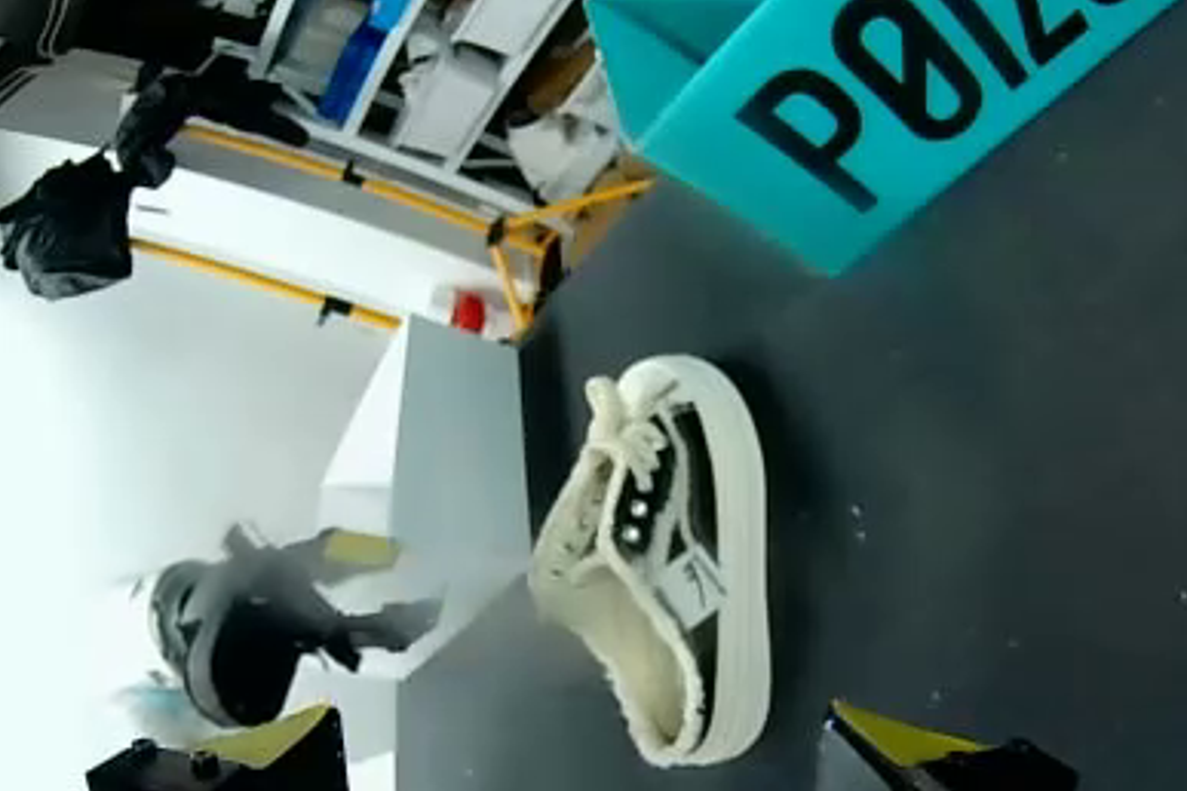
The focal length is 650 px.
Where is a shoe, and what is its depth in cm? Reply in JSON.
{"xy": [648, 562], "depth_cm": 33.5}
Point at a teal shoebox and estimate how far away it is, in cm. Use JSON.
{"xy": [762, 47], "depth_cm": 23.2}
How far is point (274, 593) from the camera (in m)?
0.362
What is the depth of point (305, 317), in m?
2.032
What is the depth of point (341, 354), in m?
2.052
